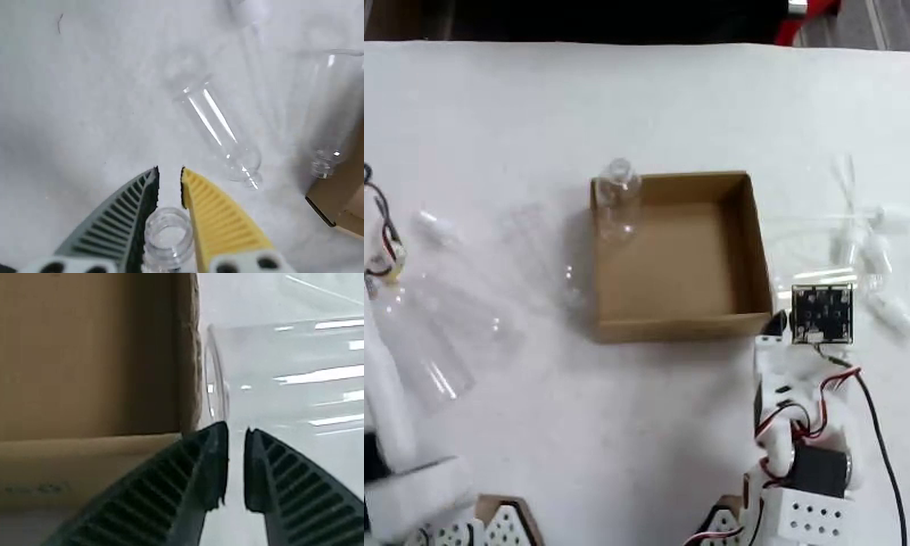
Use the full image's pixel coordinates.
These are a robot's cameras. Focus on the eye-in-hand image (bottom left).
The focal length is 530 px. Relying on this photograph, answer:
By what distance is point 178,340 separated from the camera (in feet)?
0.60

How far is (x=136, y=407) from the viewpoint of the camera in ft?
0.64

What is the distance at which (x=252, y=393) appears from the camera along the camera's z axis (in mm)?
197

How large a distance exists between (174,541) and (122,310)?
130 millimetres

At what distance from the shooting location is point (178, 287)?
187mm

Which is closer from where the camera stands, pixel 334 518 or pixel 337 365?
pixel 334 518

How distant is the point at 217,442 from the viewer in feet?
0.42

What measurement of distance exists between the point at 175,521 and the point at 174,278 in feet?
0.41

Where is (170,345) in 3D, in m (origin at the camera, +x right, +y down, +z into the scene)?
(-0.004, -0.024, 0.205)

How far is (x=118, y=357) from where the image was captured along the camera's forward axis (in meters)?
0.20

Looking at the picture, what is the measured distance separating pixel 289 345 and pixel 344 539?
123 millimetres

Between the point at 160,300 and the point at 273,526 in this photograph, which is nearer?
the point at 273,526

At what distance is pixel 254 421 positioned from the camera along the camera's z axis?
0.633 feet

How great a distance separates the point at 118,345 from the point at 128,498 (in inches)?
4.17

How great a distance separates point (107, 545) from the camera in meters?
0.10

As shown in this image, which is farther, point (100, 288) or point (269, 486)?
point (100, 288)

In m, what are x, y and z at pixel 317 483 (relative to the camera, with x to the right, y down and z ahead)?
(0.028, 0.016, 0.110)
